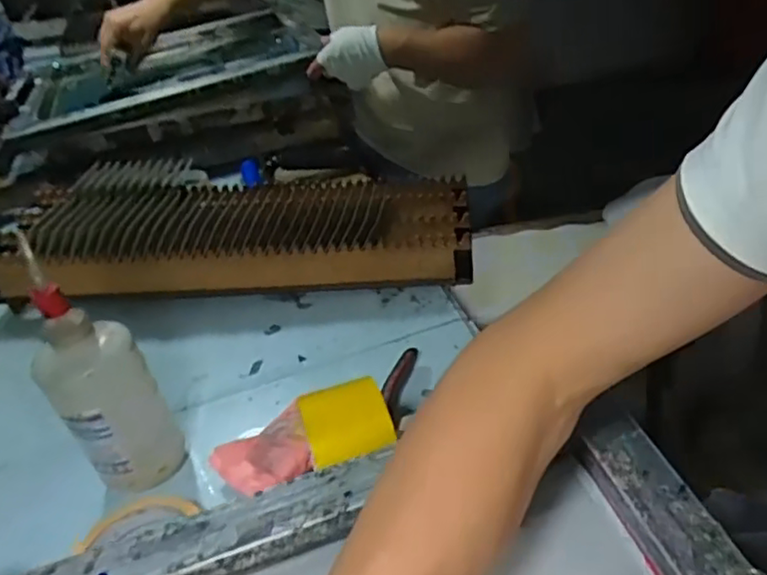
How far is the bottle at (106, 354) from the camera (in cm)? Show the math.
Edges: (16, 234), (176, 472)
Actual span ≈ 22.9 cm
Apparent span = sqrt((176 - 16)^2 + (472 - 234)^2) = 287 px
Focal length ≈ 650 px
Distance from the camera = focal length * actual span / apparent span = 650 * 22.9 / 287 = 51.9 cm
